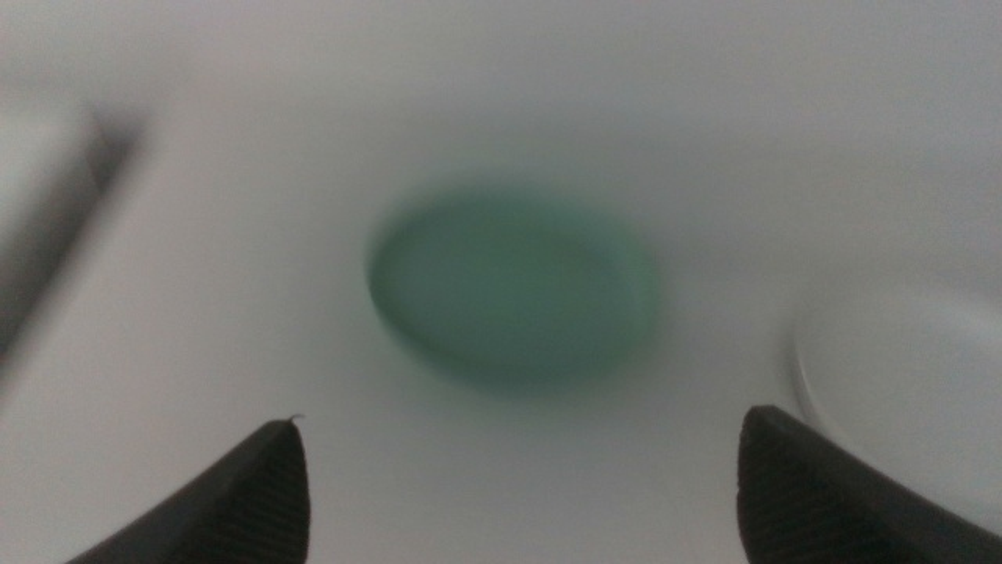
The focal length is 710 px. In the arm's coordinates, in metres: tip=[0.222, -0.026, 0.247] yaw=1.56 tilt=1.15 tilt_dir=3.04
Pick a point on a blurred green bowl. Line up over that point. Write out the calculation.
Blurred green bowl: at (514, 287)
Going straight down, the gripper lands: below the image
Offset right in the image ≈ 0.050 m
Offset up in the image ≈ 0.284 m
Image right, in the arm's axes = (cos(yaw), sin(yaw)) = (cos(1.56), sin(1.56)) = (0.011, 1.000)
Image up, in the arm's axes = (-sin(yaw), cos(yaw)) = (-1.000, 0.011)
Move = offset right · image right + offset up · image up = 0.050 · (0.011, 1.000) + 0.284 · (-1.000, 0.011) = (-0.283, 0.053) m
Target = tip + move = (0.222, -0.026) + (-0.283, 0.053) = (-0.061, 0.027) m
Length of the move = √((-0.283)² + 0.053²) = 0.288 m
Already lined up (within 0.02 m)? 0.288 ≥ 0.02, so no
